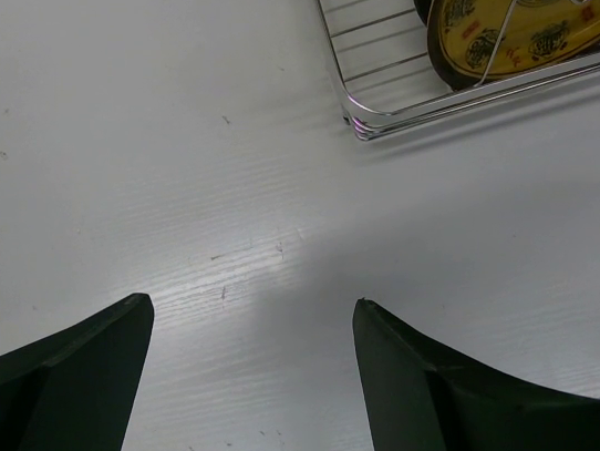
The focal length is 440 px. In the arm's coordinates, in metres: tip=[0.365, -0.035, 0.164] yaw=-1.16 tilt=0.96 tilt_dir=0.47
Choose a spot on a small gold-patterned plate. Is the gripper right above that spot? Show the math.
Small gold-patterned plate: at (550, 29)
Where the gripper would land: (278, 298)
Offset right in the picture ≈ 0.160 m
Offset up in the picture ≈ 0.156 m
Picture right, in the arm's axes = (cos(yaw), sin(yaw)) = (cos(-1.16), sin(-1.16)) = (0.399, -0.917)
Picture up, in the arm's axes = (-sin(yaw), cos(yaw)) = (0.917, 0.399)
Move = offset right · picture right + offset up · picture up = 0.160 · (0.399, -0.917) + 0.156 · (0.917, 0.399) = (0.207, -0.084) m
Target = tip + move = (0.365, -0.035) + (0.207, -0.084) = (0.572, -0.119) m
Length of the move = √(0.207² + (-0.084)²) = 0.223 m
Lined up (within 0.02 m)? 0.223 ≥ 0.02, so no
